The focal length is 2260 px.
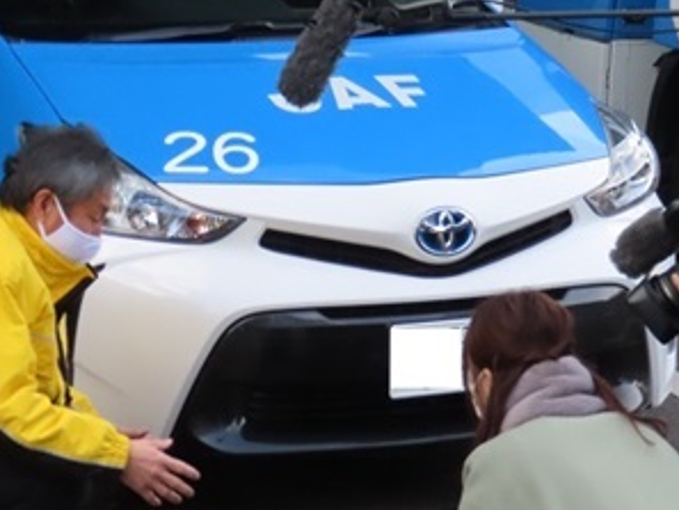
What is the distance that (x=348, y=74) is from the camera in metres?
5.64

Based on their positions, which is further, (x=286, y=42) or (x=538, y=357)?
(x=286, y=42)

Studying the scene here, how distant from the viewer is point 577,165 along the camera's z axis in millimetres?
5461

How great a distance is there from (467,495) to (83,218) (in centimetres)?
109

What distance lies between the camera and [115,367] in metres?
5.03

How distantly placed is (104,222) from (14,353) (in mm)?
597

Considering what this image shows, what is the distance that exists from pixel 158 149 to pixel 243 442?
70cm

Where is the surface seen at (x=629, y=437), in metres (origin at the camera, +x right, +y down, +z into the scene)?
(0.49, 0.31, 3.82)

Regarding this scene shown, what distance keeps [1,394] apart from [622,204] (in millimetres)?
1811

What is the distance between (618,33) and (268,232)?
9.12 feet

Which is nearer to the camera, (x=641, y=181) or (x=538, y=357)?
(x=538, y=357)

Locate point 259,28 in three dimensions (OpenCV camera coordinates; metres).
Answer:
(-0.21, -0.59, 5.95)

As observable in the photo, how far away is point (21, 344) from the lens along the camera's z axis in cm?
437

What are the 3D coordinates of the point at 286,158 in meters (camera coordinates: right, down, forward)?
(-0.12, -0.22, 5.19)

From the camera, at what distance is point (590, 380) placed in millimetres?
3878

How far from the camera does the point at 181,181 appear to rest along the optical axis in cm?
508

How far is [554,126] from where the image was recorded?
560 centimetres

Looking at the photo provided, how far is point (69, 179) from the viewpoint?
4.43 m

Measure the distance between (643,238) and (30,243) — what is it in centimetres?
121

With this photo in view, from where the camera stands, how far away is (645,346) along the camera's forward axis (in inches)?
216
